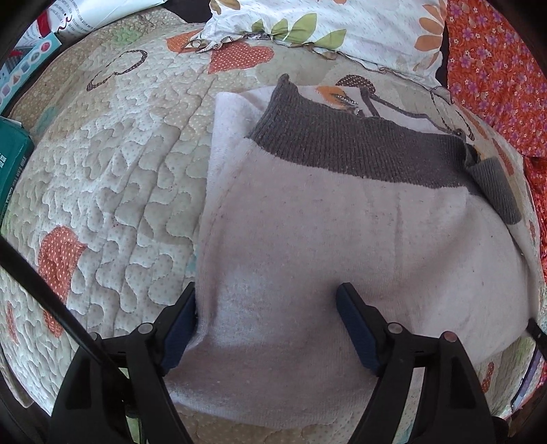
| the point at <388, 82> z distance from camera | 20.9 centimetres |
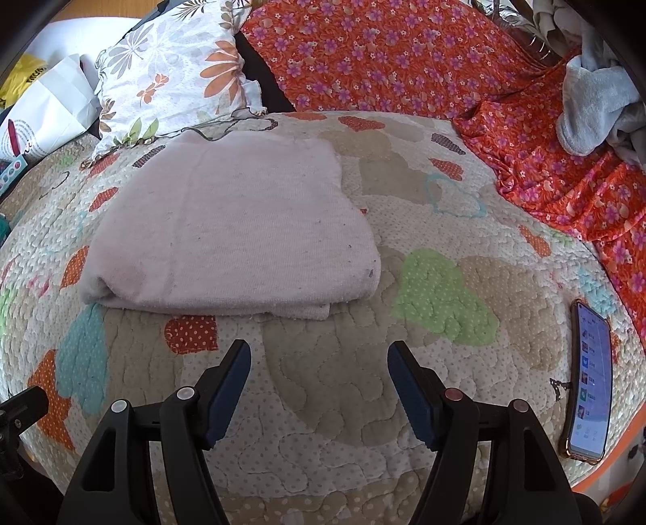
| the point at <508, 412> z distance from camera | 5.5 centimetres |
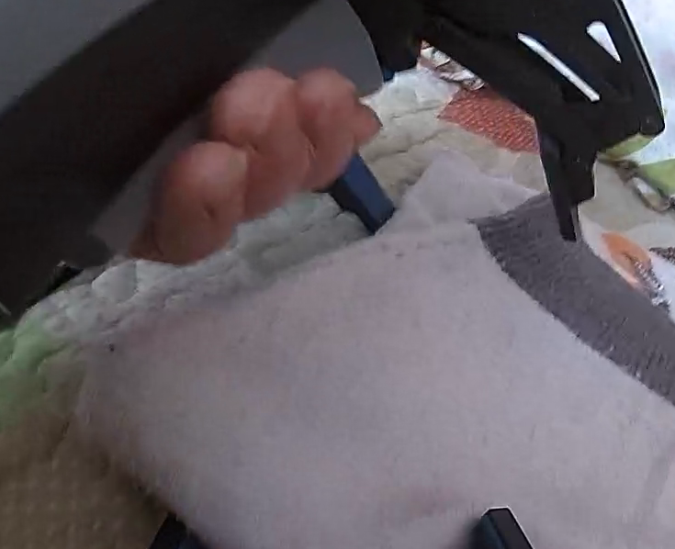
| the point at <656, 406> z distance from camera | 18.0 centimetres |
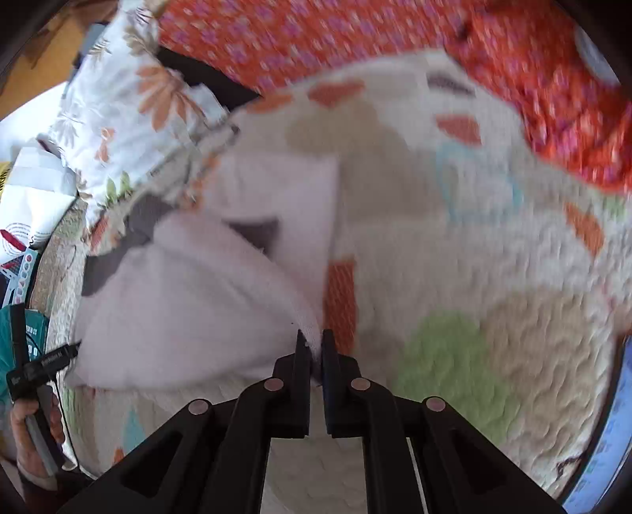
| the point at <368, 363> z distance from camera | 14.0 centimetres |
